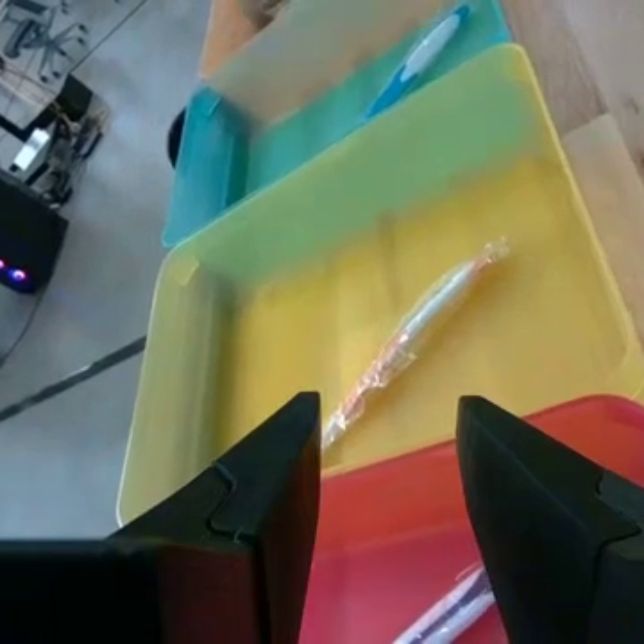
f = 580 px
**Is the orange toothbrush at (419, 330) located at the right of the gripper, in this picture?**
yes

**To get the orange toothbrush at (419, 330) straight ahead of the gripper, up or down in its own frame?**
It's down in the gripper's frame.

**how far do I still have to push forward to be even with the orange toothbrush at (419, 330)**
Roughly 184 millimetres ahead of the tips.

